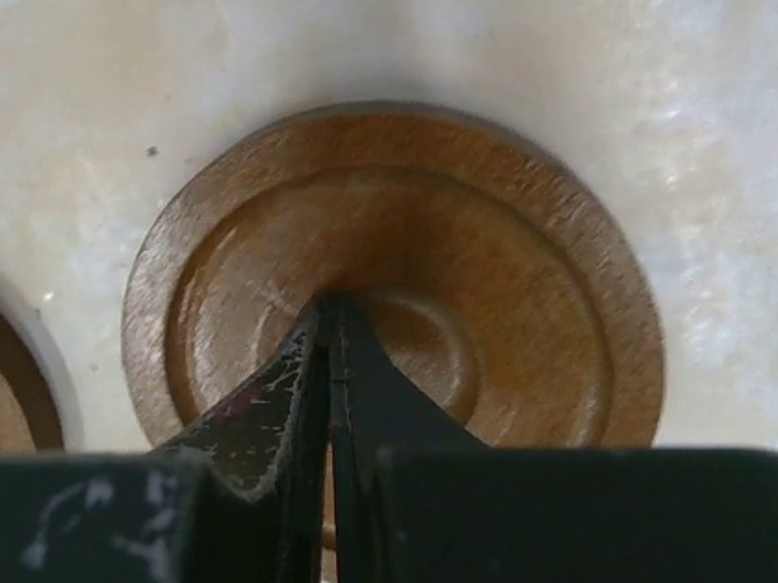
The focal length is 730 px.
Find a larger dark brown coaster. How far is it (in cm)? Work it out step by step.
Pixel: (502, 286)
Endpoints: (133, 273), (643, 276)
Size in pixels = √((643 - 133)² + (276 - 273)²) = 510 px
Real size ≈ 10.2 cm
Depth = focal length × real size / size in pixels = 730 × 10.2 / 510 = 14.6 cm
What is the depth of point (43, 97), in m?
0.149
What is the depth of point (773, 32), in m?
0.126
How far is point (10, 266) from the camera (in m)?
0.163
